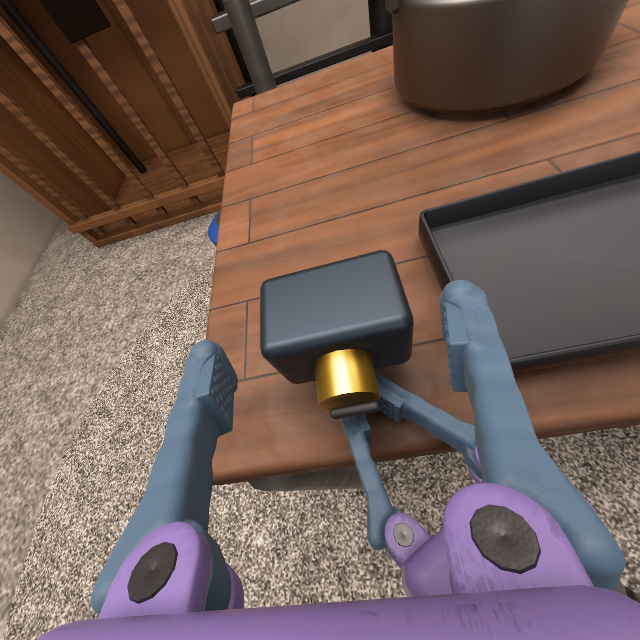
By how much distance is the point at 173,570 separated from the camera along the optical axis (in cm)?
5.4

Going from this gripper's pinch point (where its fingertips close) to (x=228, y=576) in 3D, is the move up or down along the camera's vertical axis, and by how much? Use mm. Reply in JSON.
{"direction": "down", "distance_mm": 50}

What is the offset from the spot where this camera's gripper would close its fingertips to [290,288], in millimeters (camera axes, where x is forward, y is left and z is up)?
(42, 23, 28)

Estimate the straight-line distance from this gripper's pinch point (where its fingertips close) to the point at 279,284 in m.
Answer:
0.063

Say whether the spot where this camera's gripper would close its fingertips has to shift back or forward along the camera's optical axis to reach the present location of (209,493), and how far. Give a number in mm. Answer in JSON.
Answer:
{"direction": "back", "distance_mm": 49}

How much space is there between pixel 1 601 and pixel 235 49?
2.388 metres

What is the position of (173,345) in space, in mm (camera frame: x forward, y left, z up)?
(1338, 690, -120)

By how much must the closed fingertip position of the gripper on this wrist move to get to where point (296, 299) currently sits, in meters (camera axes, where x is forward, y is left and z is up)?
(0.037, 0.019, 0.020)

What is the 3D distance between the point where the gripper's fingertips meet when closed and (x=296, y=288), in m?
0.053

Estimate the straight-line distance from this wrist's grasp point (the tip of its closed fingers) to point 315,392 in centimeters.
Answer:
11.7

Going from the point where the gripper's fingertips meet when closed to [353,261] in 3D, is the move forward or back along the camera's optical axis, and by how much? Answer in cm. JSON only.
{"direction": "forward", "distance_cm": 4.1}

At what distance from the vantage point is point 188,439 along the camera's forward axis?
0.294 ft

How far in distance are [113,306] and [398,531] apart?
1.888 meters

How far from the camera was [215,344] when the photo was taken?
0.132m

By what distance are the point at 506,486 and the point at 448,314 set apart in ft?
0.210

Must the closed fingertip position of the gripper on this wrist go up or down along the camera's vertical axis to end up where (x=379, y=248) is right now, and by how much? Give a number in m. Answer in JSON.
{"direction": "up", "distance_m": 0.084}

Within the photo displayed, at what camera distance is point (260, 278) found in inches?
12.67

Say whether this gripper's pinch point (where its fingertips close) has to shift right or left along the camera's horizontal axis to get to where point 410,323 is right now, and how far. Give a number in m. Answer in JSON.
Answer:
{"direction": "right", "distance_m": 0.044}

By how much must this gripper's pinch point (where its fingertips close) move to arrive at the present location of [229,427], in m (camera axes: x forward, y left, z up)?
(-0.023, 0.040, -0.035)

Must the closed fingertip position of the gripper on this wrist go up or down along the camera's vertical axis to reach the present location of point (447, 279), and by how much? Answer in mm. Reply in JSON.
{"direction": "up", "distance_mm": 40}
